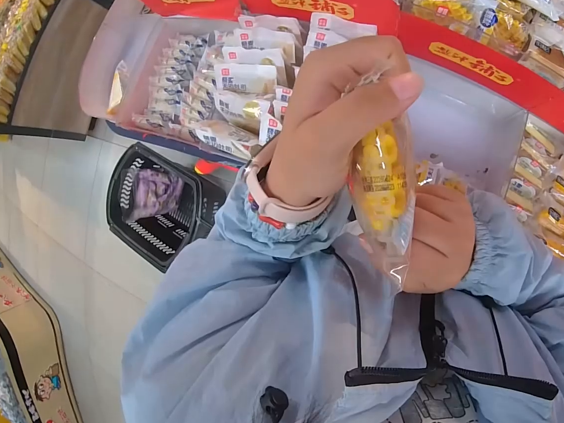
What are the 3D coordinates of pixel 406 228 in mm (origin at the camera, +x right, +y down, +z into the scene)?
(64, 8, 150)

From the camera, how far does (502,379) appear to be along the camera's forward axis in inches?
4.46

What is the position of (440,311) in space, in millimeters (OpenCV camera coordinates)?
(126, 81, 213)

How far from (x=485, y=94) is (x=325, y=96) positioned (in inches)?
23.42

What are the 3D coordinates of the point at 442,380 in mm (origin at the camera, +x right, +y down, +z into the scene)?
(106, 118, 166)

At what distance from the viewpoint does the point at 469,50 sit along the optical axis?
14.52 inches

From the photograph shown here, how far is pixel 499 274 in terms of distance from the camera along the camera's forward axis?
198 millimetres

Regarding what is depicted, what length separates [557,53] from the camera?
0.837ft

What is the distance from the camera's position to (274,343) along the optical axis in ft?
0.57

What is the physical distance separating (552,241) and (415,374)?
0.59 meters

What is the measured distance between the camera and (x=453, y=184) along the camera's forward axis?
1.797 ft

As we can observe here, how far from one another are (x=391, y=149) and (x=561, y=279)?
0.880 ft

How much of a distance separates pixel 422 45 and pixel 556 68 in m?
0.22

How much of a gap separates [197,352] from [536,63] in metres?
0.52

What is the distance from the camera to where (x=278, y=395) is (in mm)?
138

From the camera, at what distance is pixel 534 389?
4.00 inches

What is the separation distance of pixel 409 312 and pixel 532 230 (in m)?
0.50

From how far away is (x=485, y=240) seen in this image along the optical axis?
0.668ft
